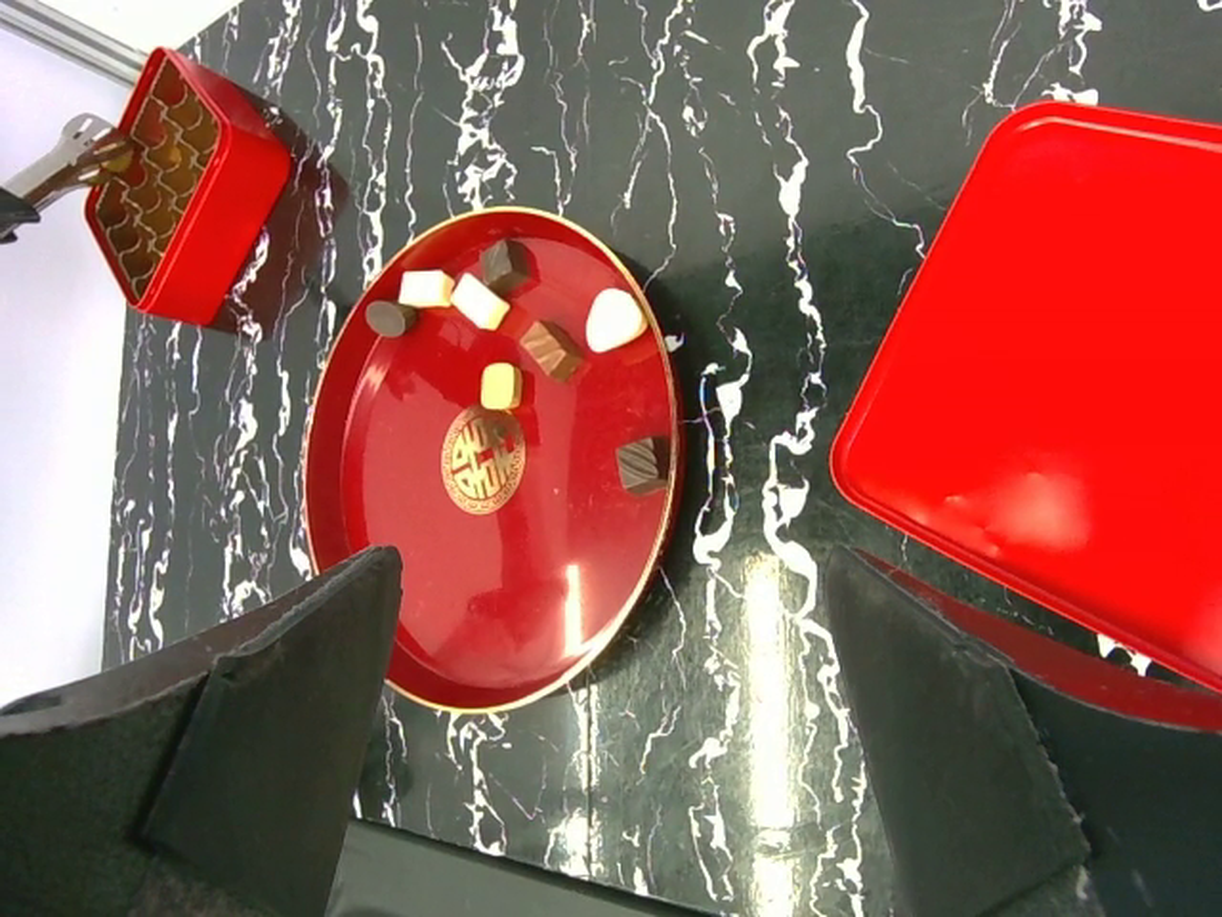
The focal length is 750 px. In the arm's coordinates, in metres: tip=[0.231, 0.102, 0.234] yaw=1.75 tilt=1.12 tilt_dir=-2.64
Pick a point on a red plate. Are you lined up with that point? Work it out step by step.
Red plate: pixel (527, 572)
Going straight down, the gripper lands at: (893, 572)
Offset right in the picture ≈ -0.208 m
Offset up in the picture ≈ 0.003 m
Picture right, in the arm's axes = (cos(yaw), sin(yaw)) = (cos(1.75), sin(1.75)) = (-0.178, 0.984)
Picture up, in the arm's axes = (-sin(yaw), cos(yaw)) = (-0.984, -0.178)
Move = offset right × picture right + offset up × picture up = -0.208 × (-0.178, 0.984) + 0.003 × (-0.984, -0.178) = (0.034, -0.205) m
New position = tip + move = (0.231, 0.102) + (0.034, -0.205) = (0.265, -0.103) m
Distance to move = √(0.034² + (-0.205)²) = 0.208 m
Lined up (within 0.02 m)? 0.208 ≥ 0.02, so no
